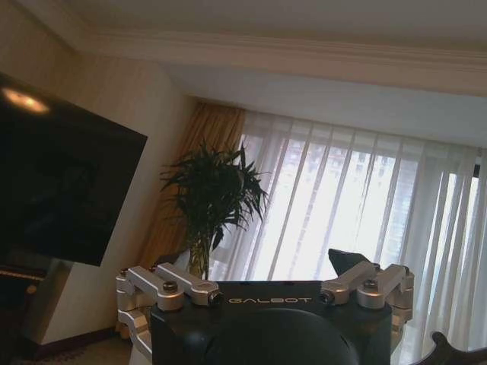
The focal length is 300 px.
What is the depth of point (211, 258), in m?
2.695
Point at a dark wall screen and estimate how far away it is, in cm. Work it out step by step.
Position in the image: (62, 183)
Opposite edges: (20, 250), (74, 105)
Apparent span = sqrt((74 - 20)^2 + (250 - 105)^2) = 155 px
Real span: about 88.9 cm
Depth = focal length * real span / apparent span = 300 * 88.9 / 155 = 172.1 cm
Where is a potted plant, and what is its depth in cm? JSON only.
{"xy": [214, 198], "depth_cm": 193.1}
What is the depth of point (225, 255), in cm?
268.2
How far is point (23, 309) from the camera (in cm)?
159.7
